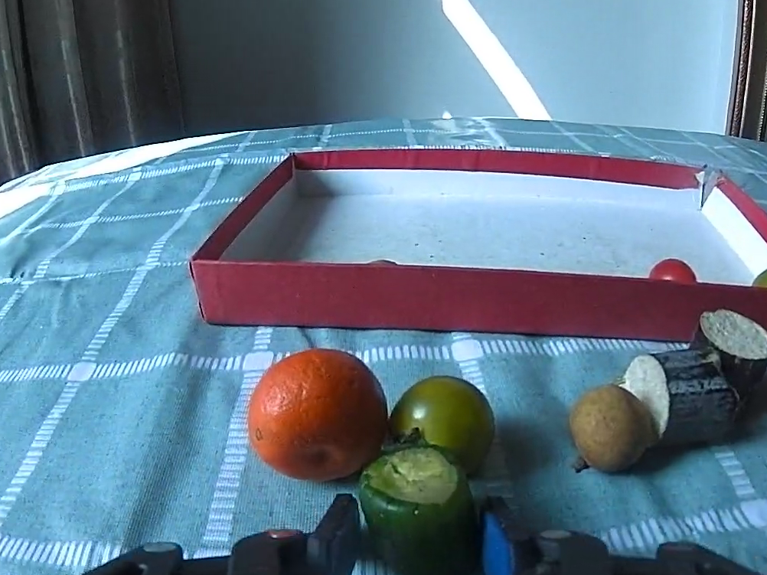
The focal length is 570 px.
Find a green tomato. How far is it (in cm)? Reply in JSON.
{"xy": [443, 419], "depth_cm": 17.2}
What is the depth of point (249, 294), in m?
0.248
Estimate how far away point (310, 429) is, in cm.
16.6
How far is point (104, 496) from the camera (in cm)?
17.1
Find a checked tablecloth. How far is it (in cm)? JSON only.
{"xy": [57, 377], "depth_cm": 22.9}
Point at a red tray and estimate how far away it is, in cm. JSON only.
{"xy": [508, 304], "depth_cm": 24.1}
